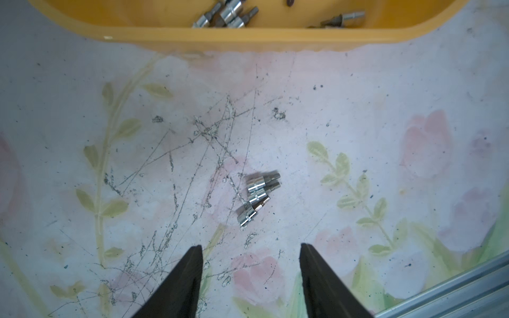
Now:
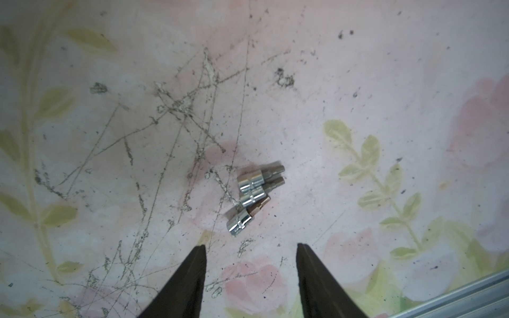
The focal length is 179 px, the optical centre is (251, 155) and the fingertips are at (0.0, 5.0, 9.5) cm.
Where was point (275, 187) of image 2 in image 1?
[273, 189]
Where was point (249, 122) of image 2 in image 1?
[255, 142]
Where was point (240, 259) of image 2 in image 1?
[246, 250]
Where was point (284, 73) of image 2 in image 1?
[279, 111]
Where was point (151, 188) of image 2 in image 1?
[184, 188]
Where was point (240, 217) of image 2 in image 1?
[247, 213]
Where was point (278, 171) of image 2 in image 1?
[276, 177]
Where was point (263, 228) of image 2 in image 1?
[264, 223]
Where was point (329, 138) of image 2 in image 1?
[311, 154]
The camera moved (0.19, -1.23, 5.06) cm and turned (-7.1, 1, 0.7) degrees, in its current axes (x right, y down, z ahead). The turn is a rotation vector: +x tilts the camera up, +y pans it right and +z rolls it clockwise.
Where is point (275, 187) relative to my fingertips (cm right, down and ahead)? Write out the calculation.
Match in image 1: (273, 189)
Lens distortion: small
Without the rotation = (273, 189) rotated by (7.1, -1, -0.7) degrees = (270, 166)
Shift in y = 166 − 187 = -21 px
Pixels from centre = 166 − 155 = 11 px
Depth = (focal length × move down − pixels from centre × move ahead) / shift = (179 × (-1.23) − 11 × 5.06) / (-21) = (-220.17 − 55.66) / (-21) = -275.83 / (-21) = 13.1 cm
Right of the camera = (x − centre x) × depth / focal length = (275 − 251) × 13.1 / 179 = 1.8 cm
Down from the camera = (y − centre y) × depth / focal length = (187 − 155) × 13.1 / 179 = 2.3 cm
From the fingertips = (right, down, depth) − fingertips = (1.8, 2.3, 13.1) − (0.0, 5.0, 9.5) = (1.8, -2.7, 3.6) cm
If I closed now, would that point be between the fingertips? no
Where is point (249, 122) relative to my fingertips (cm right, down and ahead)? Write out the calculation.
Match in image 1: (255, 142)
Lens distortion: small
Without the rotation = (255, 142) rotated by (7.1, -1, -0.7) degrees = (252, 119)
Shift in x = 252 − 249 = 3 px, too small to triangulate
Depth ≈ 11.7 cm
Right of the camera ≈ -0.1 cm
Down from the camera ≈ -2.0 cm
From the fingertips = (right, down, depth) − fingertips = (-0.1, -2.0, 11.7) − (0.0, 5.0, 9.5) = (-0.1, -7.0, 2.2) cm
If I closed now, would that point be between the fingertips? no
